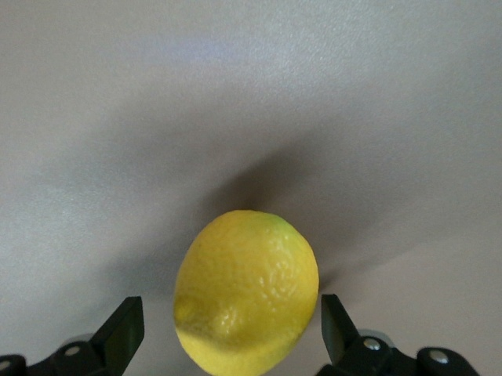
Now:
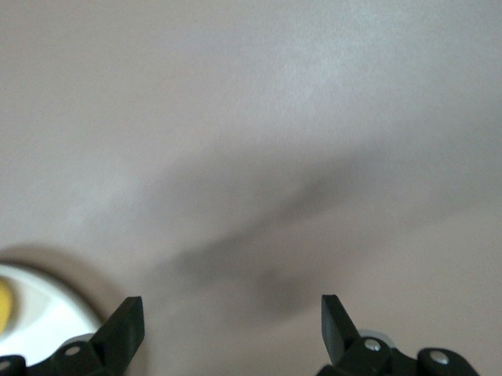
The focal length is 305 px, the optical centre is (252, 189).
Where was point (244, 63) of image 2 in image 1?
[153, 222]
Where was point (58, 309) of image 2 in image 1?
out of view
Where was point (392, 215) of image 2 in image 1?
hidden
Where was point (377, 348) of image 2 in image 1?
on the gripper
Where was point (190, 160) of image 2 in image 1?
hidden
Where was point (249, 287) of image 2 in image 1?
out of view
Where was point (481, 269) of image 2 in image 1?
out of view
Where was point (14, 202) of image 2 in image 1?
out of view
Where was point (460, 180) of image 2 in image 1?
[400, 327]
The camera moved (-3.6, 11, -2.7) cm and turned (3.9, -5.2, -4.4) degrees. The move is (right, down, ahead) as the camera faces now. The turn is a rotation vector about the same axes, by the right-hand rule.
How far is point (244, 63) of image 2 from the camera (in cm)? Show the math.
Same point in image 1: (153, 222)
Lens distortion: small
Corrected for the turn = (153, 222) rotated by (-3.9, 5.2, 4.4) degrees = (179, 236)
Parallax in y = 236 − 63 = 173 px
Pixels from centre = 236 − 189 = 47 px
Depth = (focal length × move down − pixels from centre × move ahead) ÷ parallax = (305 × 11 − 47 × (-2.7)) ÷ 173 = (3355 − (-126.9)) ÷ 173 = 3481.9 ÷ 173 = 20.1 cm
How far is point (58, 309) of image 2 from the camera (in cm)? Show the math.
Same point in image 1: out of view, so can't triangulate
Estimated depth ≈ 25.2 cm
